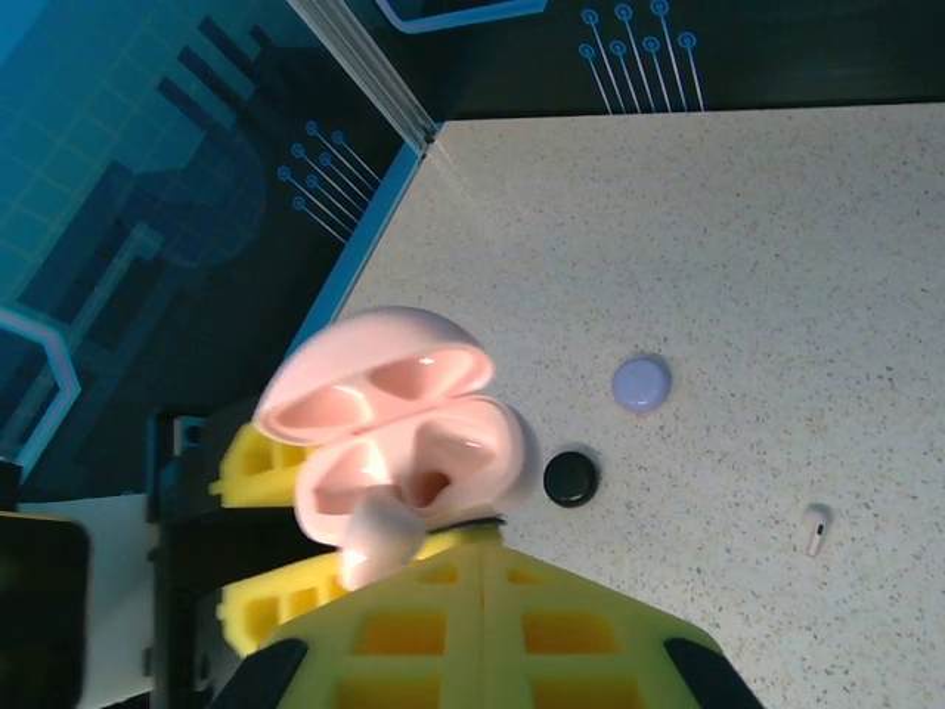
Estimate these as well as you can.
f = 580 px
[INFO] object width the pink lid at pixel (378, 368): 0.022 m
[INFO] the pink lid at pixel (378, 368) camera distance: 0.108 m
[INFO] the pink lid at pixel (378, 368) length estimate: 0.044 m
